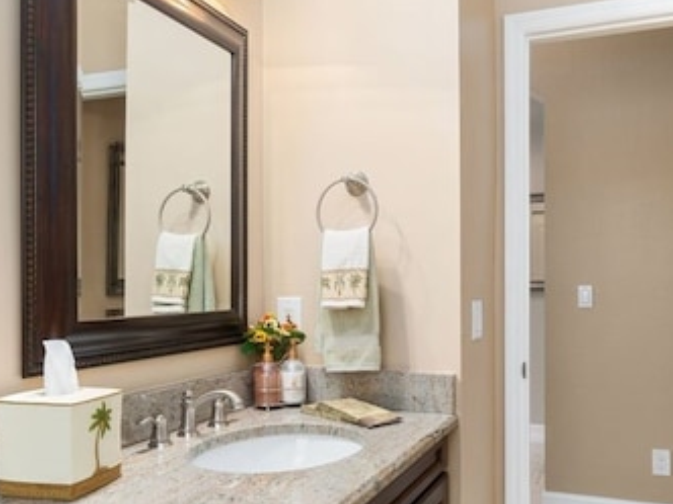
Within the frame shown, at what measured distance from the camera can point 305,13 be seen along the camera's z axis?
1957mm

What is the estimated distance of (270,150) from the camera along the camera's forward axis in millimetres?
1966

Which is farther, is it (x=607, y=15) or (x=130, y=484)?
(x=607, y=15)

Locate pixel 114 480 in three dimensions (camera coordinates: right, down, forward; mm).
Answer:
(-391, 408, 1138)

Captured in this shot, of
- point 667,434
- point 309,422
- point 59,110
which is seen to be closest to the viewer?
point 59,110

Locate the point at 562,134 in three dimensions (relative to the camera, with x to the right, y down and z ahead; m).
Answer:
(1.13, -0.58, 3.21)

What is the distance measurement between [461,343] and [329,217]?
1.71 ft

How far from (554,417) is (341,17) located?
2.26 m

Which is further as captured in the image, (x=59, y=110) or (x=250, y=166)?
(x=250, y=166)

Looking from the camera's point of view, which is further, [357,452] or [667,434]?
[667,434]

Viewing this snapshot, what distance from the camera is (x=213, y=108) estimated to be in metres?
1.77

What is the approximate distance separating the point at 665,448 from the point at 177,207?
101 inches

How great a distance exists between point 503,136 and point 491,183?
6.7 inches

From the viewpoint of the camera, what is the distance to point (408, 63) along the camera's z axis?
179 cm

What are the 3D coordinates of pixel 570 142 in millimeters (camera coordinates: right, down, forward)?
(1166, -534, 3200)

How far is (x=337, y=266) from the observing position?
5.63 ft

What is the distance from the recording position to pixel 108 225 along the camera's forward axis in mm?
1405

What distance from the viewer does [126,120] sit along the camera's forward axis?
57.6 inches

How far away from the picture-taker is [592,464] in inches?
121

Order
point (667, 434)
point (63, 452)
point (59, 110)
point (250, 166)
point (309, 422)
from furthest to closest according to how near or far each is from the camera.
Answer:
1. point (667, 434)
2. point (250, 166)
3. point (309, 422)
4. point (59, 110)
5. point (63, 452)

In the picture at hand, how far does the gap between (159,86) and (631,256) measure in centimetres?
238

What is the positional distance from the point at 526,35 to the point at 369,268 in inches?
40.6

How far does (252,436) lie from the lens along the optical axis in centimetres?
152
